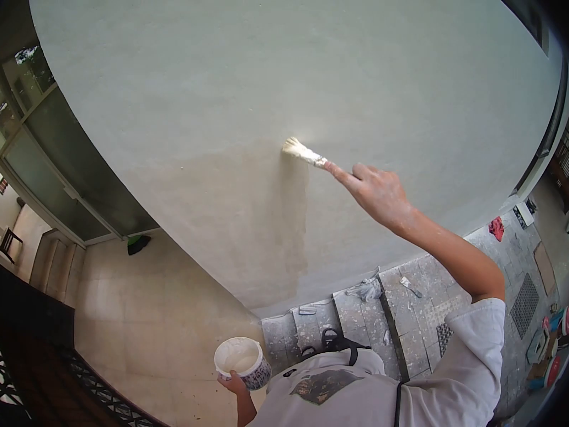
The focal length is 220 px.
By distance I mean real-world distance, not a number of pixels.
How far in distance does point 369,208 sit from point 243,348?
0.83 metres

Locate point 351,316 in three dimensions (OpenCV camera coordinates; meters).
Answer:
(0.469, 0.698, 1.329)

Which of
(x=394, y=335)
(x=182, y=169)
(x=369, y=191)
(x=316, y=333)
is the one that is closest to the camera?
(x=369, y=191)

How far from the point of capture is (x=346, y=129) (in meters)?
0.39

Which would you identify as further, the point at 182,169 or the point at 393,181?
the point at 182,169

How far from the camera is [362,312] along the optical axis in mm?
1332

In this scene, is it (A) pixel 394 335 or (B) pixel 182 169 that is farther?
(A) pixel 394 335

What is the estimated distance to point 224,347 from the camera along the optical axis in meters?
0.74

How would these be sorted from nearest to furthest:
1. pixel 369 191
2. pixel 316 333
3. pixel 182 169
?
pixel 369 191, pixel 182 169, pixel 316 333

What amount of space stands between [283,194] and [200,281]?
6.730ft

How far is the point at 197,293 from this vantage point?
2113 mm

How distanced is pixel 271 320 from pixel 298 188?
154.5 cm

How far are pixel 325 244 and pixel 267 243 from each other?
0.754 ft

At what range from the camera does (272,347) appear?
1.55 meters

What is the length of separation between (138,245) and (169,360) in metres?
1.59

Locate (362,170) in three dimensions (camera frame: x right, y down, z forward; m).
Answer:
(0.118, -0.064, 0.308)

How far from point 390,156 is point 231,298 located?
2.04 meters

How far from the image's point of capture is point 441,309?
44.30 inches

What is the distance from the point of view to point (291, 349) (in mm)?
1529

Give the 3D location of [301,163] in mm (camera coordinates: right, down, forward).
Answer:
(36, -102, 443)

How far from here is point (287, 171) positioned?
44.8 cm

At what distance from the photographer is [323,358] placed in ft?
1.71
